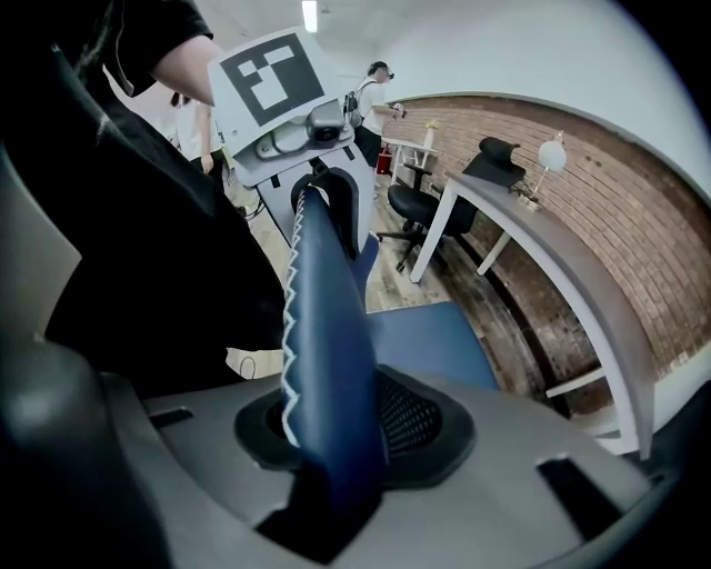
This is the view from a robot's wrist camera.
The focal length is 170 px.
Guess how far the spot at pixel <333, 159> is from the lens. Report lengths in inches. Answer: 5
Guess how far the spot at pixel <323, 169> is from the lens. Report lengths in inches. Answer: 5
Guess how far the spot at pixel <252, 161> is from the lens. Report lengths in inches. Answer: 4
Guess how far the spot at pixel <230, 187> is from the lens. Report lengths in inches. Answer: 92
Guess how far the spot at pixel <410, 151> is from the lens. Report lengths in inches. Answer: 66
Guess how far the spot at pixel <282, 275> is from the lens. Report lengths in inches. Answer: 44
